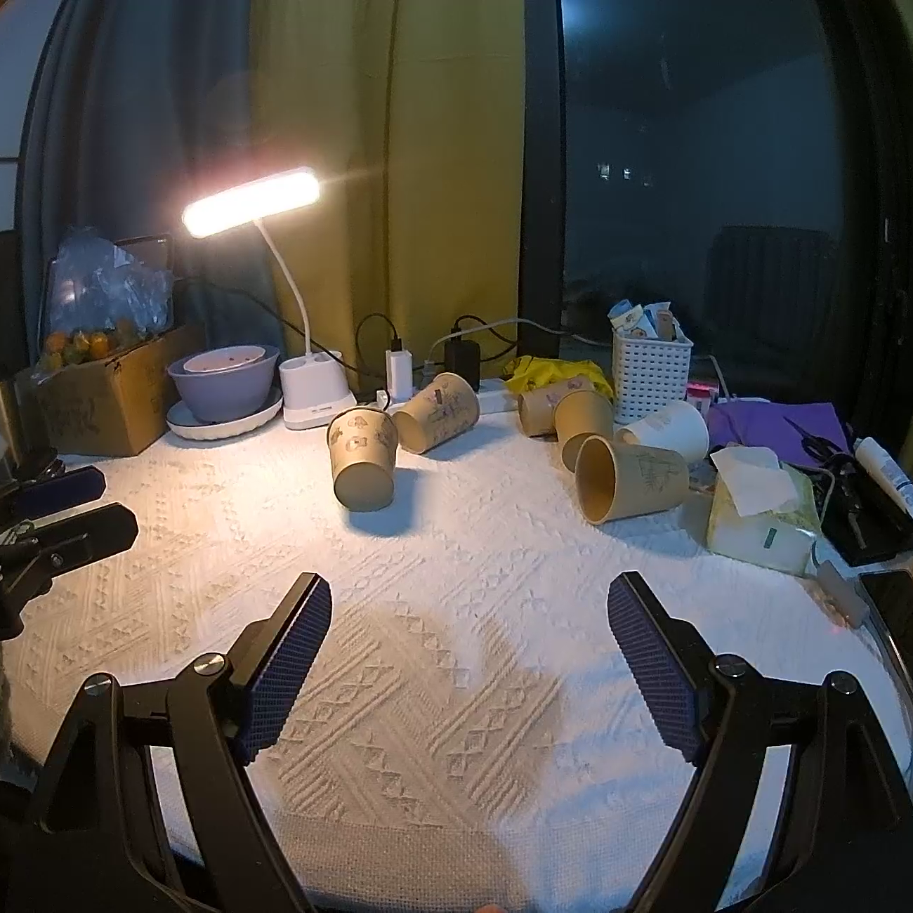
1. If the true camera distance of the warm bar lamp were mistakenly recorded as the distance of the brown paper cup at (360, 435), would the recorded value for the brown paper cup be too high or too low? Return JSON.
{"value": "too high"}
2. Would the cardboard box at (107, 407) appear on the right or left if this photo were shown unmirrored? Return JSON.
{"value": "left"}
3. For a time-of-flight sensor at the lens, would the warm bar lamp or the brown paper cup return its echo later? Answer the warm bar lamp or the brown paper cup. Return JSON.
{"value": "the warm bar lamp"}
